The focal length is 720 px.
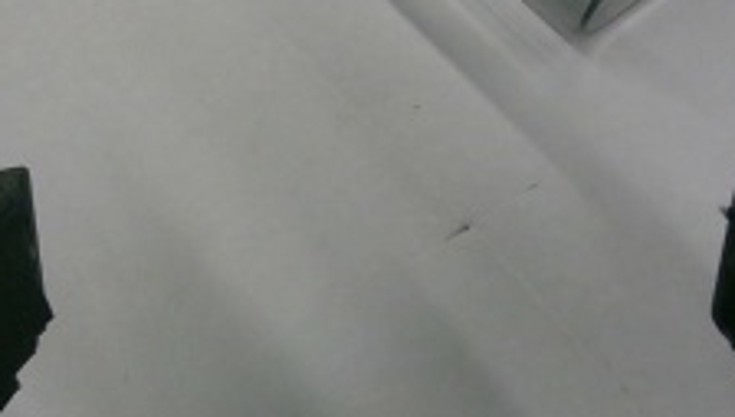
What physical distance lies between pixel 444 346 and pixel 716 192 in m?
0.069

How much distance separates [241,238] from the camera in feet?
0.487

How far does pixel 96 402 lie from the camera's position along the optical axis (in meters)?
0.135

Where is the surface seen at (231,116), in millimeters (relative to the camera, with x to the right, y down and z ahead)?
(-31, -21, 158)

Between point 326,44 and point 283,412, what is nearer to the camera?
point 283,412

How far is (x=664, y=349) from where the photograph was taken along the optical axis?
0.479ft

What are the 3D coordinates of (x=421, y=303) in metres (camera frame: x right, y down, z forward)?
(0.010, 0.019, 0.146)

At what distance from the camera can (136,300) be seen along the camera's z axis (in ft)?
0.467

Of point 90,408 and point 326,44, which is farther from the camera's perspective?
point 326,44

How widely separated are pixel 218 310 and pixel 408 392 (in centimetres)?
4.0

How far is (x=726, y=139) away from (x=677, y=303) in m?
0.041

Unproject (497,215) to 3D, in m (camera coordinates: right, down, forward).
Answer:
(0.027, 0.001, 0.154)

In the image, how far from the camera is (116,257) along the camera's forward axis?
145 mm

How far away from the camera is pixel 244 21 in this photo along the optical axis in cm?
16.7

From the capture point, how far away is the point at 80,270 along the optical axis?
5.66 inches

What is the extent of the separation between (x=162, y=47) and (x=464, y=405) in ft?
0.338

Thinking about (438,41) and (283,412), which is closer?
(283,412)

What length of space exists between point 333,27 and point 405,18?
0.018 m

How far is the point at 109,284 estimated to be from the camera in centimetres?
14.3

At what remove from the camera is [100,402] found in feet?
0.444

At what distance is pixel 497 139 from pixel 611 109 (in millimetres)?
28
